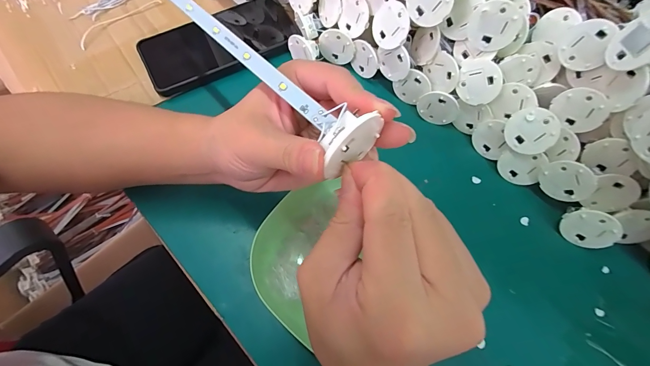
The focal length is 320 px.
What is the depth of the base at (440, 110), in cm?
31.1
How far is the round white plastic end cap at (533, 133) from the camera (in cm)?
27.0
